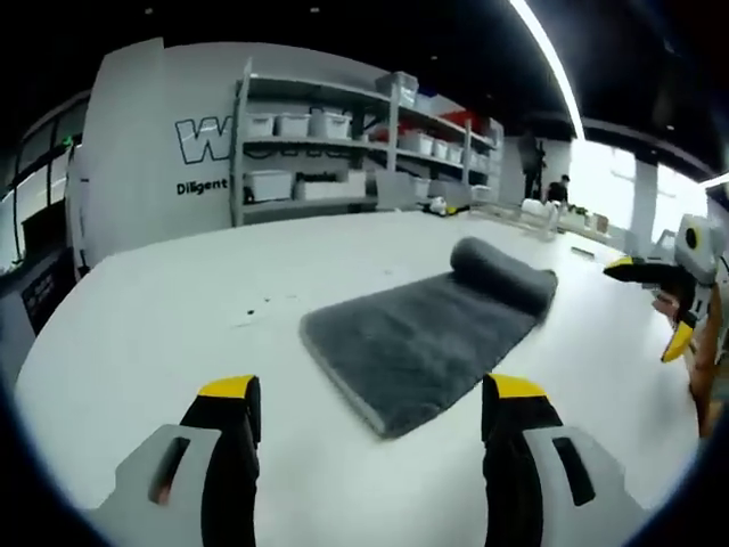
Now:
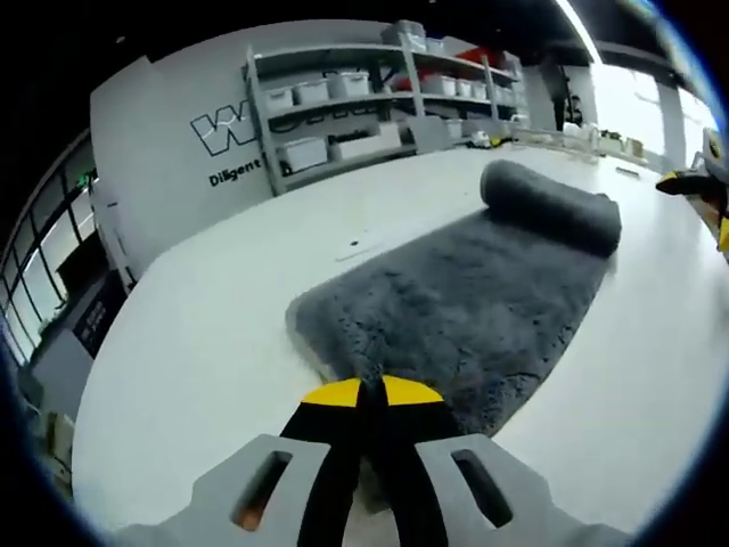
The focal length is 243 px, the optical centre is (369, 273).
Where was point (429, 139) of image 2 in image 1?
[392, 195]
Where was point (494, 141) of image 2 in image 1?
[450, 210]
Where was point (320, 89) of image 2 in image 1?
[302, 124]
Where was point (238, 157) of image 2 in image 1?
[208, 172]
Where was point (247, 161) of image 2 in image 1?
[216, 178]
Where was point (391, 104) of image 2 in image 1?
[366, 152]
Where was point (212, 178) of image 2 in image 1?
[179, 186]
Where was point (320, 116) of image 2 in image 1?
[295, 151]
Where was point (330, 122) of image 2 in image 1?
[303, 159]
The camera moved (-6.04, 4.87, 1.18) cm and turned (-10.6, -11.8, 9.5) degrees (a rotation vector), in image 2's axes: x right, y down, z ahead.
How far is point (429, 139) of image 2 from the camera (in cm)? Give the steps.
Same point in image 1: (392, 195)
Lens distortion: too large to triangulate
Depth by eye ≈ 187.6 cm
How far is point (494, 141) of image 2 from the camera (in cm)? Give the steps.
Same point in image 1: (450, 210)
Lens distortion: too large to triangulate
Depth by eye ≈ 88.5 cm
